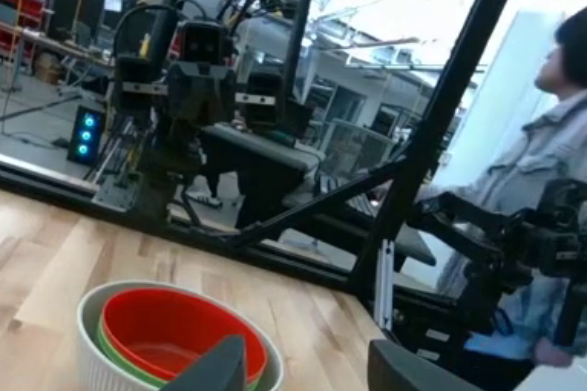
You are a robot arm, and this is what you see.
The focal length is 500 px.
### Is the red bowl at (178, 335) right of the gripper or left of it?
left

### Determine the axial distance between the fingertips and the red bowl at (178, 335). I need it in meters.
0.267

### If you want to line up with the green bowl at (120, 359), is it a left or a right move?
left

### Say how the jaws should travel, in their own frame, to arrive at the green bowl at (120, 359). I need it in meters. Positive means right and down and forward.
-0.100, 0.101, 0.174

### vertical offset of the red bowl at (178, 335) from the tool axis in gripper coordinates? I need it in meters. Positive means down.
0.132

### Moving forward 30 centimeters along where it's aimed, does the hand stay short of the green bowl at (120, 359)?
no

